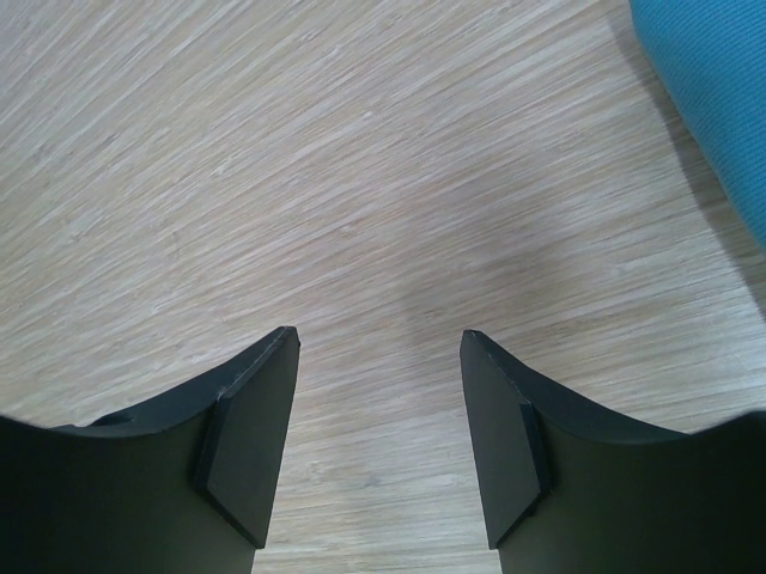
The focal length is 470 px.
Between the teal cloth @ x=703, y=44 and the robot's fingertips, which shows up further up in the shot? the teal cloth @ x=703, y=44
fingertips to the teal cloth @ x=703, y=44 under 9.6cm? no
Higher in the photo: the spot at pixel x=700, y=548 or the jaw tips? the jaw tips
